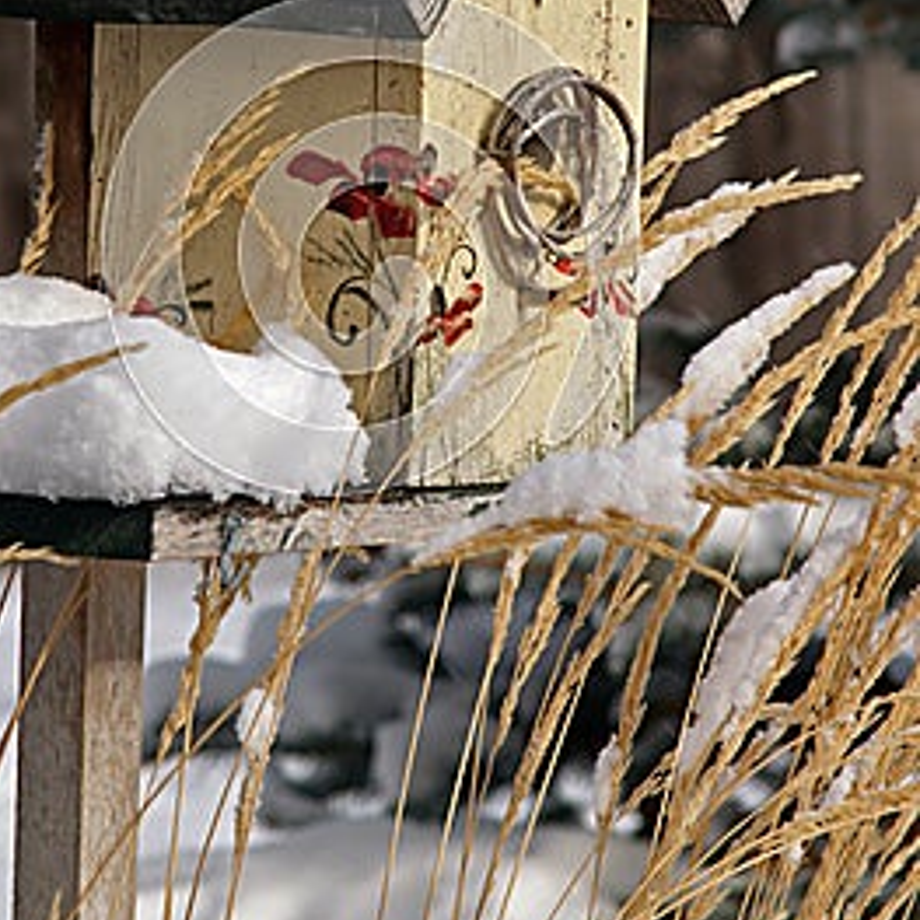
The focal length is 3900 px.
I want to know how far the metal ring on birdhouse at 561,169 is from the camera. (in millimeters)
about 1236 mm
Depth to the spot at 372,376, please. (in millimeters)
about 1155 mm
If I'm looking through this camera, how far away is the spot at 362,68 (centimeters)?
about 115.8 cm
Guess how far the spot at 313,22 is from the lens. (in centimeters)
about 114.1 cm
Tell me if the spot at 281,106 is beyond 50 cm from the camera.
yes
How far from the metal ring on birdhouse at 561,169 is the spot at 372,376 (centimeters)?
about 11.8 cm
